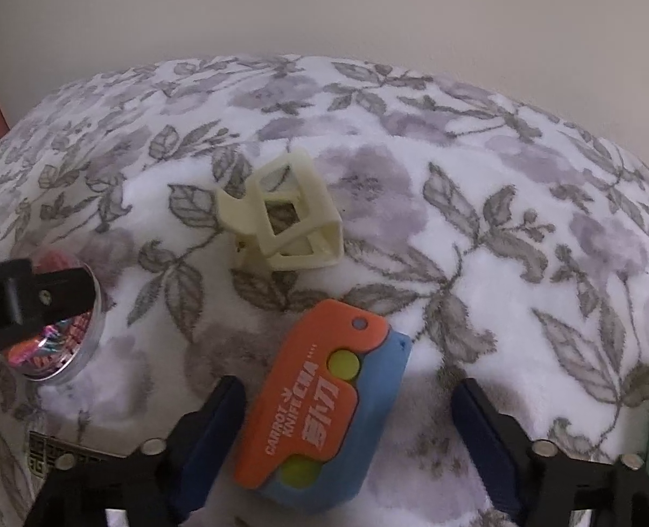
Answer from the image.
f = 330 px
Q: Quick check: how far is the surface at (218, 292) from the surface at (242, 266) (inches)? Return JSON.
A: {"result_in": 0.7}
Q: Note to self: check how much farther the surface at (242, 266) is from the camera than the surface at (481, 357). Use inches. Return JSON.
A: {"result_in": 1.3}
Q: How far is the surface at (282, 244) beyond the surface at (456, 412) as seen from the camera (inches)? Return JSON.
A: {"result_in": 1.1}
Q: At what distance from the camera does the surface at (347, 44) appear (inches)? Return JSON.
A: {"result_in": 11.4}
Q: Is the surface at (158, 299) nearer than 12 inches to the camera or not? Return JSON.
A: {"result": true}
Q: How far off is the surface at (218, 292) from whoever took this picture (inches)? Return JSON.
A: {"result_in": 5.6}
Q: how far away is the surface at (347, 44) from the surface at (481, 357)
Use inches. Return JSON.
A: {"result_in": 12.5}
